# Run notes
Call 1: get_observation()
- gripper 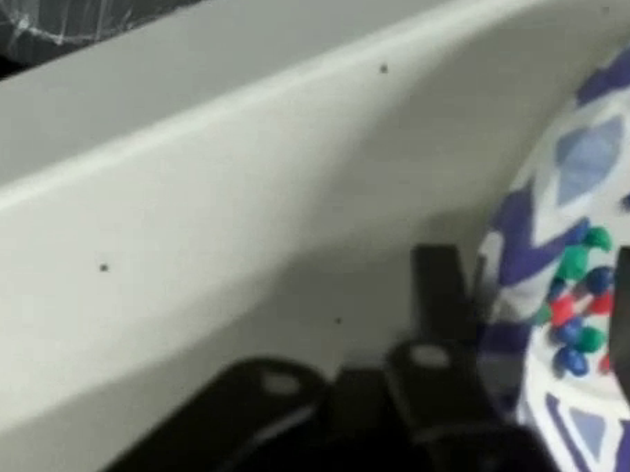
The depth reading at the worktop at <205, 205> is 16.6 cm.
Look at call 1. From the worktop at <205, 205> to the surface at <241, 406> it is 5.7 cm.
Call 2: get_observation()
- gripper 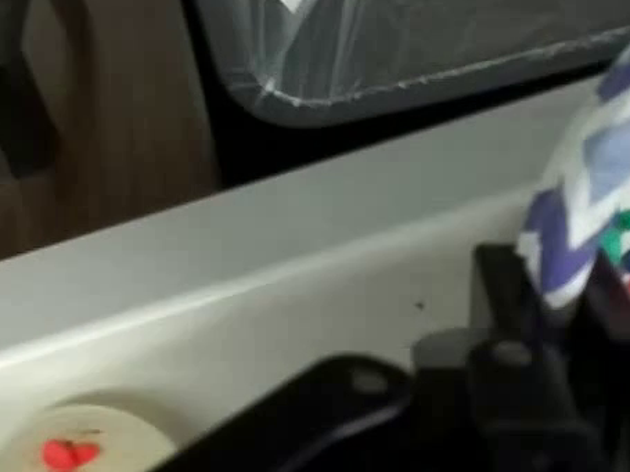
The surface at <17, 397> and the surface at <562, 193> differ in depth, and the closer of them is the surface at <562, 193>.
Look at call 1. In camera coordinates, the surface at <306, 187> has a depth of 17.1 cm.
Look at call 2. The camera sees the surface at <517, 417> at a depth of 10.9 cm.
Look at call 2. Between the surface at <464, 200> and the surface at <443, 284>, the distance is 1.9 cm.
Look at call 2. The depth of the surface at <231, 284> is 20.8 cm.
